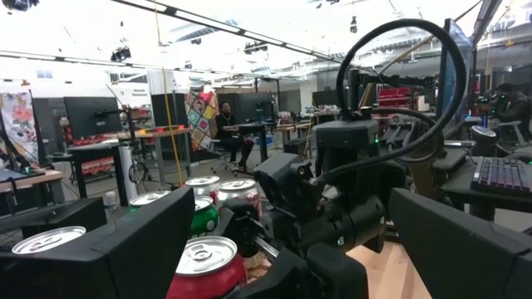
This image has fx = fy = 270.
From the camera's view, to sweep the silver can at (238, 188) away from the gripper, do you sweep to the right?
No.
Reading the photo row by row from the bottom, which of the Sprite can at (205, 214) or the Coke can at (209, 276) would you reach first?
The Coke can.
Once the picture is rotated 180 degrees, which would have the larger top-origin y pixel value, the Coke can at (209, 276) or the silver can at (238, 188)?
The silver can.
